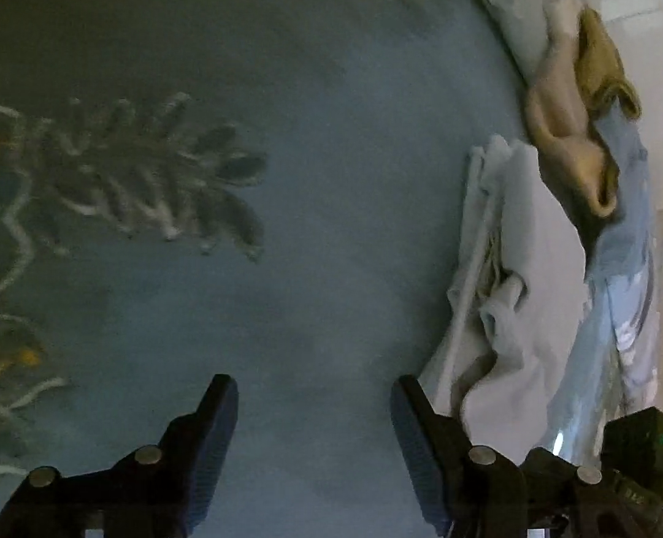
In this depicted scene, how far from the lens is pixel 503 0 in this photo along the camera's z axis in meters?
0.293

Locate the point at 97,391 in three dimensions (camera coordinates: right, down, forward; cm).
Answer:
(-8.4, 4.4, 11.2)

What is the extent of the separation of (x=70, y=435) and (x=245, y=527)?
3.61 inches

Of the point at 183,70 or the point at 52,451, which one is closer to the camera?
the point at 52,451

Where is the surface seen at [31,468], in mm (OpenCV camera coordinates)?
(-110, 74, 91)

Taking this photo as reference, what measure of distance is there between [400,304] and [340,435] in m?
0.079

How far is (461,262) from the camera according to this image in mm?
244

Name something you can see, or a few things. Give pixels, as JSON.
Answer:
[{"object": "tan garment", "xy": [581, 110]}]

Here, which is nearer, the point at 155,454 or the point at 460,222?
the point at 155,454

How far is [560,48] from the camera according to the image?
31.5 centimetres

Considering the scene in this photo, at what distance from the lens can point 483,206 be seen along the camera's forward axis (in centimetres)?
25.4

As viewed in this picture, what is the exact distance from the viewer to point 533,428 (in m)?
0.228

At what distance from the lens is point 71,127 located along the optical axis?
109 mm

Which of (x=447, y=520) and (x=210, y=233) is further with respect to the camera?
(x=210, y=233)

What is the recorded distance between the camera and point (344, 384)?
0.598 feet

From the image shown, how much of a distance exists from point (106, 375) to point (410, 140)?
0.212 meters

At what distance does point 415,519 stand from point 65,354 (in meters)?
0.237

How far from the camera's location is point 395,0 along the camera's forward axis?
0.810 feet
